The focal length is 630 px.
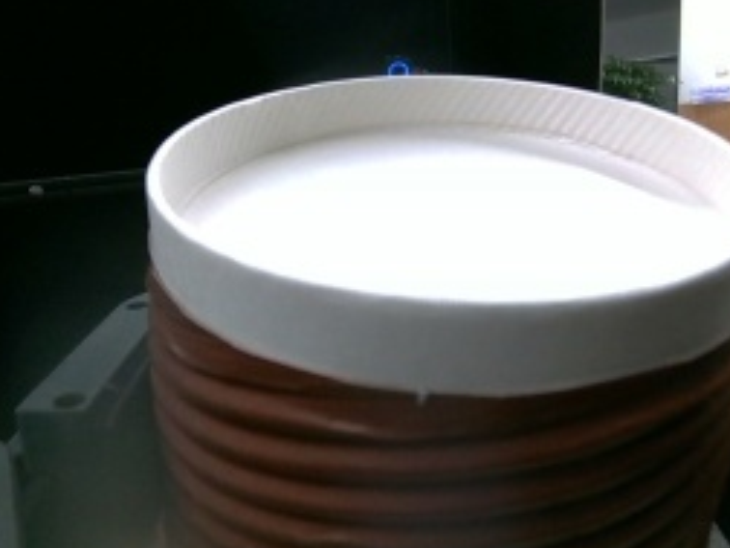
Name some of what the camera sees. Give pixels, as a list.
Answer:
- cup [459, 372]

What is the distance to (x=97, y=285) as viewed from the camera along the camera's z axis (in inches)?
50.40

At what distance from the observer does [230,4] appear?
1347mm

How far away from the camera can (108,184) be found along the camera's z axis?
125.8 cm

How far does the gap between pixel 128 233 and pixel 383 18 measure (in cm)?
81.8

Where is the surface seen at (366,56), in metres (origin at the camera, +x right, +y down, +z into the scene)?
(0.003, -0.540, 1.571)

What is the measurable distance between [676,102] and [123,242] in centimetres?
415.2

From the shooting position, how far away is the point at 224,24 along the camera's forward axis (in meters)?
1.348

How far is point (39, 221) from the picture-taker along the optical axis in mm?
1201

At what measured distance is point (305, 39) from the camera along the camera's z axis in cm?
146.5

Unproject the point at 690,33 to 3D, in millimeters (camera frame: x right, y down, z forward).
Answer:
(2195, -1622, 4256)

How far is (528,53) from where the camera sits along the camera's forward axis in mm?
1520

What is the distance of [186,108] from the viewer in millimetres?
1338

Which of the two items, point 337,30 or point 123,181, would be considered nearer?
point 123,181

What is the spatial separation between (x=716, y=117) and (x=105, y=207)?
12.938 feet

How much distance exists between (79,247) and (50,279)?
83 mm
